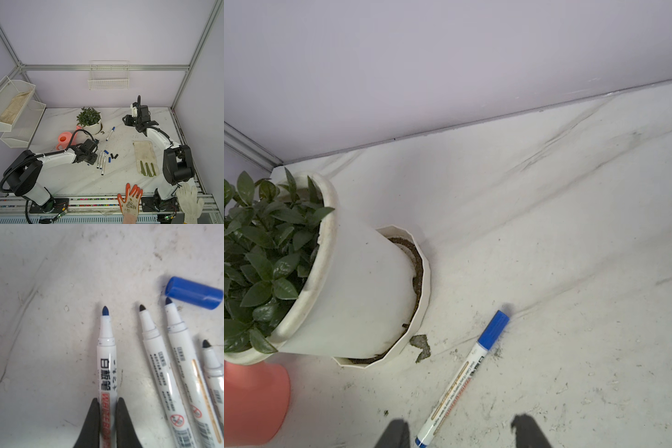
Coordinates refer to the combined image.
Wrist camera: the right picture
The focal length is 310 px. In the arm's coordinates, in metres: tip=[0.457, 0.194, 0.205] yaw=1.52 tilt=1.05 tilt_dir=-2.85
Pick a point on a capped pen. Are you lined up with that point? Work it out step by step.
Capped pen: at (463, 377)
Going straight down, the gripper lands at: (576, 431)
Gap right in the picture ≈ -0.089 m
Gap up in the picture ≈ 0.041 m
Picture right, in the arm's axes = (cos(yaw), sin(yaw)) = (cos(1.52), sin(1.52)) = (0.051, 0.999)
Picture up, in the arm's axes = (-sin(yaw), cos(yaw)) = (-0.999, 0.051)
Move = gap right × picture right + gap up × picture up = -0.089 × (0.051, 0.999) + 0.041 × (-0.999, 0.051) = (-0.045, -0.087) m
Target = tip + move = (0.457, 0.194) + (-0.045, -0.087) = (0.412, 0.107) m
Length of the move = √((-0.045)² + (-0.087)²) = 0.098 m
Lined up (within 0.02 m)? 0.098 ≥ 0.02, so no
